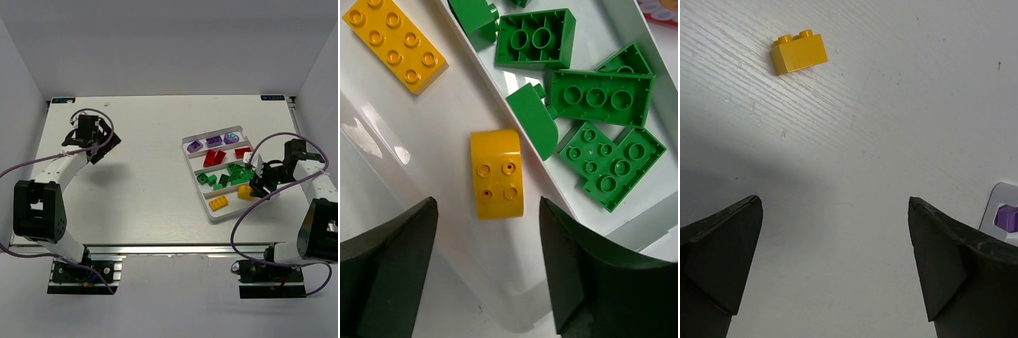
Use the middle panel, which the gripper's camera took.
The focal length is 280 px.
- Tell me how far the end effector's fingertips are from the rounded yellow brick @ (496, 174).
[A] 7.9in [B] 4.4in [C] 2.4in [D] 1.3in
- D
